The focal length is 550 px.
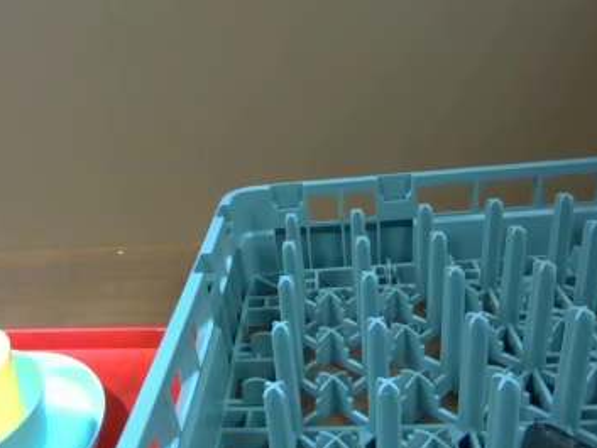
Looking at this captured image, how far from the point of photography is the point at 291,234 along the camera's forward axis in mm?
476

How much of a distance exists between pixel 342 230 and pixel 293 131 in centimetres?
15.6

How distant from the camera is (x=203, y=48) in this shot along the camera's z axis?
0.57 meters

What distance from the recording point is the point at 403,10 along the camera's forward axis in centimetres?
54.3

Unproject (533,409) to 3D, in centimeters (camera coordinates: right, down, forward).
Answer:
(13.6, 10.9, 32.5)

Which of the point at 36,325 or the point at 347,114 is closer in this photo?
the point at 36,325

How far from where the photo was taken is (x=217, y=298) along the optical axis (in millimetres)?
375

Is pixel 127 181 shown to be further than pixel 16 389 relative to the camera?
Yes

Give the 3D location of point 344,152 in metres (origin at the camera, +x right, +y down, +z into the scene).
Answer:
(0.047, -0.076, 0.599)

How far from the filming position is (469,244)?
471mm

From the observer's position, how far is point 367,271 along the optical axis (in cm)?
45.6

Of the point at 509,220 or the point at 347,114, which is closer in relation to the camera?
the point at 509,220

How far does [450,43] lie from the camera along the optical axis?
551 mm

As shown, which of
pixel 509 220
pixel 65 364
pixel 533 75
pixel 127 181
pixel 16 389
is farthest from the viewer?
pixel 127 181

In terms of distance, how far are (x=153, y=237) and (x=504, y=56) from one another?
427 mm

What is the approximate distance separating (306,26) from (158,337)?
0.33m

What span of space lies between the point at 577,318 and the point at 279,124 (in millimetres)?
378

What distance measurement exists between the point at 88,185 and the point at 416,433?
480 mm

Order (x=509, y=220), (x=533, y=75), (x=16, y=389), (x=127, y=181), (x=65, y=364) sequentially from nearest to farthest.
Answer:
(x=16, y=389)
(x=65, y=364)
(x=509, y=220)
(x=533, y=75)
(x=127, y=181)

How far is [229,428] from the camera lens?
0.33 m

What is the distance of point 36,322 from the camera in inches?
19.87

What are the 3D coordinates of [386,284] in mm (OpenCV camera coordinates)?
(73, 52, 467)

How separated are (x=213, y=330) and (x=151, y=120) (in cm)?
32.6
